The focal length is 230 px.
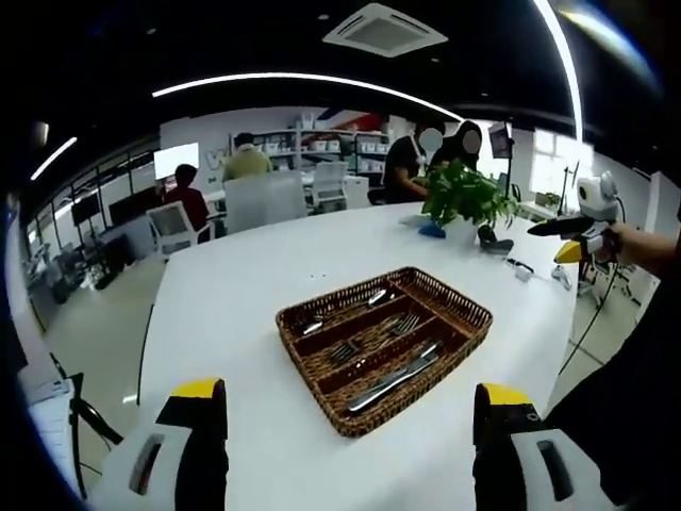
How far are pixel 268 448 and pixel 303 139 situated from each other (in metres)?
5.408

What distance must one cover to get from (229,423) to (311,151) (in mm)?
5244

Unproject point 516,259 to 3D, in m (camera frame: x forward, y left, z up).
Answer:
(0.727, -0.649, 0.071)

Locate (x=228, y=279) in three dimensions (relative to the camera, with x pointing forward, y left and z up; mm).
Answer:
(591, 371, -7)

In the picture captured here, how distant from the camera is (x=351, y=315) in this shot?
1.506 ft

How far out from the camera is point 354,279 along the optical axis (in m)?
0.593

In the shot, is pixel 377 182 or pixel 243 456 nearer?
pixel 243 456

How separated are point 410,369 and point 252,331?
1.014 ft

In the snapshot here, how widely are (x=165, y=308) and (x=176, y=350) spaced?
0.200 meters

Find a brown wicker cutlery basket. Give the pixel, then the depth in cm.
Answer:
(461,306), 44.5 cm

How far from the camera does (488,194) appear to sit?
1.986ft

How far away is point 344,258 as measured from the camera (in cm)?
70.2

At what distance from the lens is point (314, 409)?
0.280 m

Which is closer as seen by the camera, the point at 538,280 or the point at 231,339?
the point at 231,339

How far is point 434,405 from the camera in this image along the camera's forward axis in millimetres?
281

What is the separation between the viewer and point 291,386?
1.022 feet

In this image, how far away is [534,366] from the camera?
310 millimetres

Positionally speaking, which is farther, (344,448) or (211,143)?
(211,143)

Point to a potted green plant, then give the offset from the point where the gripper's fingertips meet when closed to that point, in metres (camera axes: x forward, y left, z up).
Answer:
(463, 193), offset (0.542, -0.376, 0.336)
